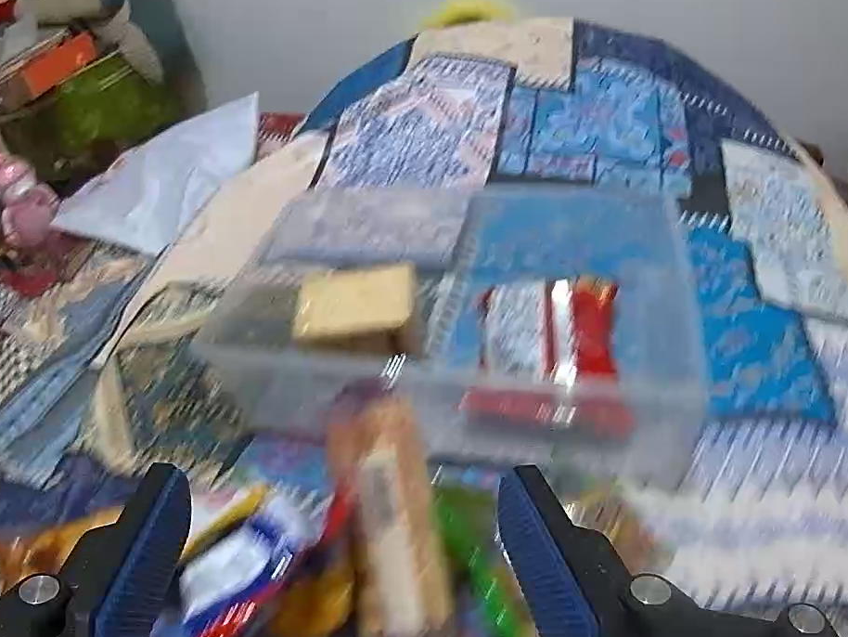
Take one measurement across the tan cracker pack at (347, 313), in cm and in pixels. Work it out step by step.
Physical size: about 7.5 cm
Edges: (293, 318), (416, 308)
Apparent size = sqrt((416 - 293)^2 + (318 - 308)^2) = 123 px
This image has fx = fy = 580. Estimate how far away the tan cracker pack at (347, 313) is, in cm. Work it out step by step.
Distance from the camera = focal length * physical size / apparent size = 580 * 7.5 / 123 = 35.4 cm
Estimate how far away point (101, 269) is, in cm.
87.4
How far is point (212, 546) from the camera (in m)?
0.196
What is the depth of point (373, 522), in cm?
21.6
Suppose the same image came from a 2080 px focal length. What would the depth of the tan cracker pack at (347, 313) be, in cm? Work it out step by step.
Distance from the camera = focal length * physical size / apparent size = 2080 * 7.5 / 123 = 126.8 cm
